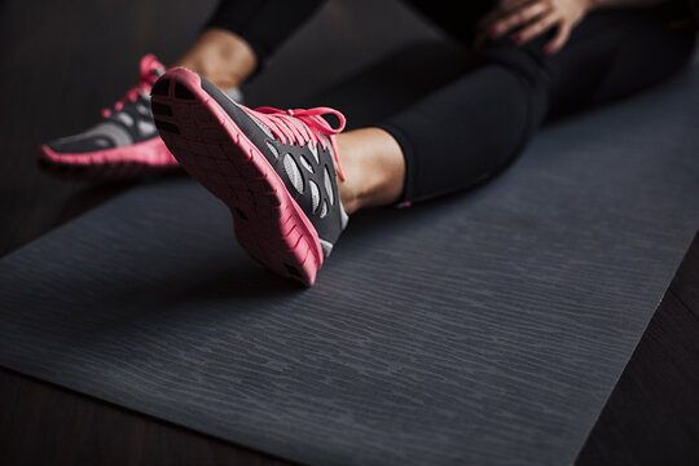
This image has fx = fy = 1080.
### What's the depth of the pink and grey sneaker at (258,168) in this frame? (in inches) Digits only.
39.6

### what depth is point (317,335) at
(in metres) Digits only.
1.097

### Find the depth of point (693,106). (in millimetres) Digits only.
1503

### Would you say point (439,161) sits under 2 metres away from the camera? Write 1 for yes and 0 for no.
1

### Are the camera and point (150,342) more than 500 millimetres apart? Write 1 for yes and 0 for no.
1

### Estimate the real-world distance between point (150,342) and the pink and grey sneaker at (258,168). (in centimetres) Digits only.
22.9

